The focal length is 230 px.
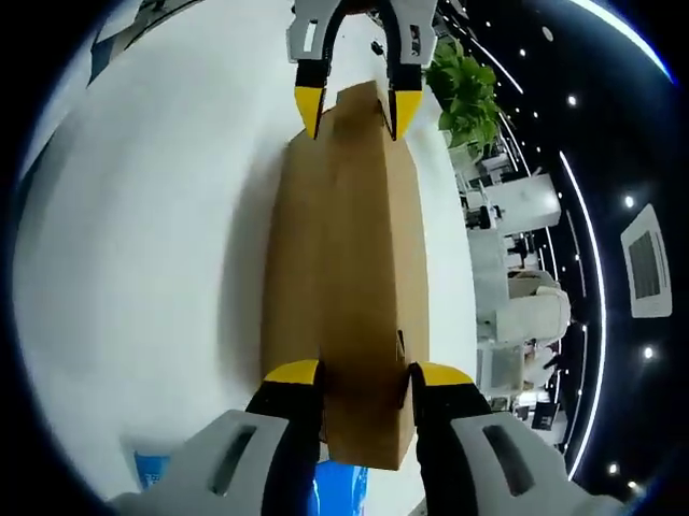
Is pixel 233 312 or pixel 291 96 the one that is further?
pixel 291 96

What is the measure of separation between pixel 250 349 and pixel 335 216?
138 mm

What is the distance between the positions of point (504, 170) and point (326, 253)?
6.95 meters

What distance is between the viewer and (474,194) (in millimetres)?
3419

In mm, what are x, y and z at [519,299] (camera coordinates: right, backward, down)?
(1301, -1496, 310)

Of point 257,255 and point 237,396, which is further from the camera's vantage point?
point 257,255

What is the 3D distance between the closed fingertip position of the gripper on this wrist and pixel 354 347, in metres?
0.03

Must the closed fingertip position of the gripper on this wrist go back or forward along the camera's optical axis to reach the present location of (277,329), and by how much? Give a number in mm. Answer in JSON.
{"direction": "forward", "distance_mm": 28}

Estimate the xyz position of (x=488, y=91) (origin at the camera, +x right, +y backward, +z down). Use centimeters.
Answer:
(37.5, -44.0, -49.5)

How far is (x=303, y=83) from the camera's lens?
4.69 inches

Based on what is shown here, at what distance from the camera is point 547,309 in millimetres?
1310

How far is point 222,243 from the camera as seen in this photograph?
16.9 centimetres

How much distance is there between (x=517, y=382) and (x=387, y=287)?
1944mm

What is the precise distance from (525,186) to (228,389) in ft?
22.32

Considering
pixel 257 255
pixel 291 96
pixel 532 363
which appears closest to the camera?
pixel 257 255

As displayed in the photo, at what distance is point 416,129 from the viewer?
0.67 metres

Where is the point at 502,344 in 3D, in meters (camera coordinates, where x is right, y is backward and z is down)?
(1.207, -1.551, 0.705)

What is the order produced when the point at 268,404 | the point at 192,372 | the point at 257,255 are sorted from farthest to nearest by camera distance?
the point at 257,255 > the point at 192,372 > the point at 268,404

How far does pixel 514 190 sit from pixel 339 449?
21.968 ft

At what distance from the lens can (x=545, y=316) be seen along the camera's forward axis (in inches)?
51.67

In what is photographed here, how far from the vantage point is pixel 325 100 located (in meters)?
0.32

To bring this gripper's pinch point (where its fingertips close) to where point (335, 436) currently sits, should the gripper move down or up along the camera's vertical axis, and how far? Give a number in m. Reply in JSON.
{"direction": "down", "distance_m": 0.037}

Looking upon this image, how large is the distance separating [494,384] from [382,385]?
6.589 feet

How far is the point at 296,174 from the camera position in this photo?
194 mm

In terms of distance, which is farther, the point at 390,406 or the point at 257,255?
the point at 257,255

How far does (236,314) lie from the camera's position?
0.17 meters

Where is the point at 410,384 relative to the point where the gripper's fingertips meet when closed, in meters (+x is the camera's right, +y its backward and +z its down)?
(0.016, 0.023, 0.010)
